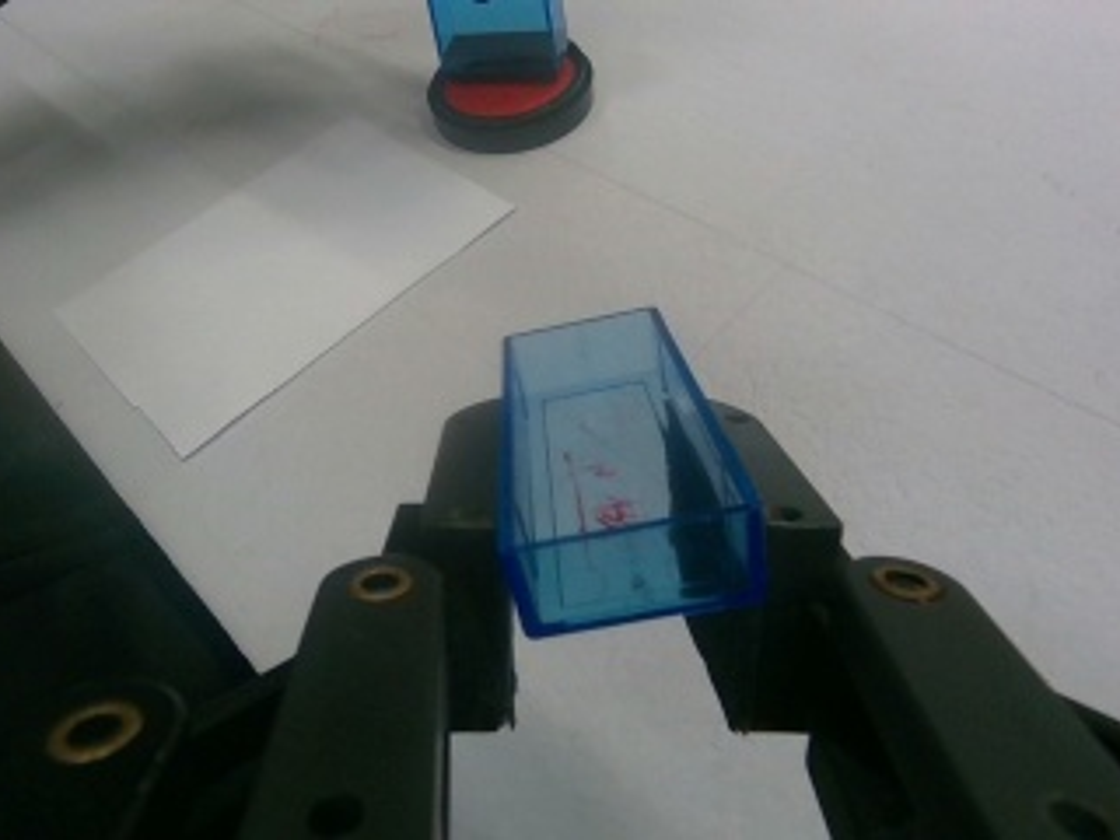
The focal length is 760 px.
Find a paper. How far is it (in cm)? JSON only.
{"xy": [222, 309], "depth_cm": 27.4}
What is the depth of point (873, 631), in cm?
6.4
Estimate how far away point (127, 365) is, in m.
0.264
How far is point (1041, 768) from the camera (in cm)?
5.0
